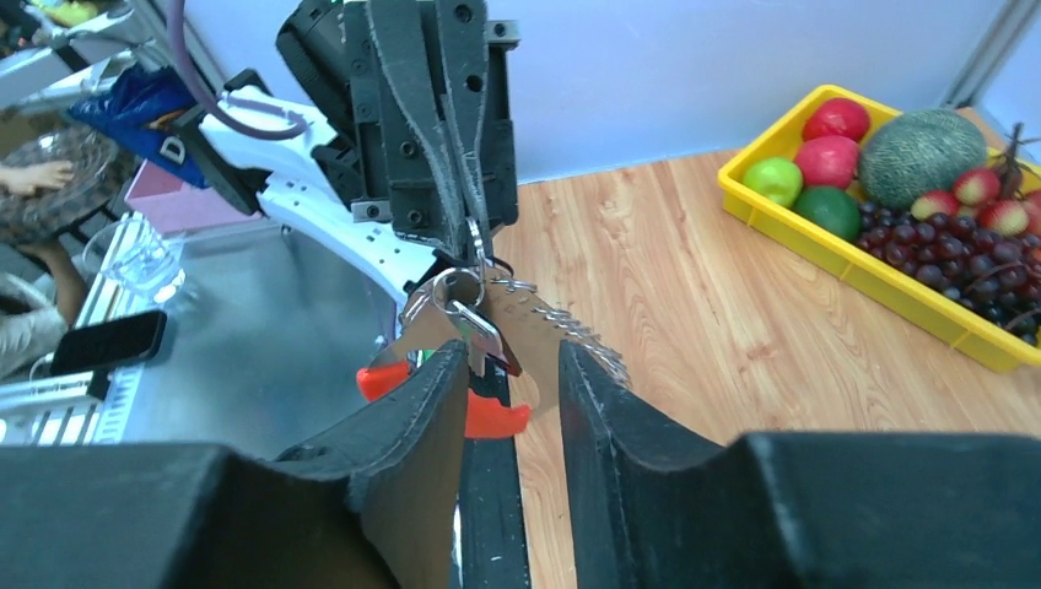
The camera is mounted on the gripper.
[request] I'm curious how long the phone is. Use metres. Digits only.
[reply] 0.149
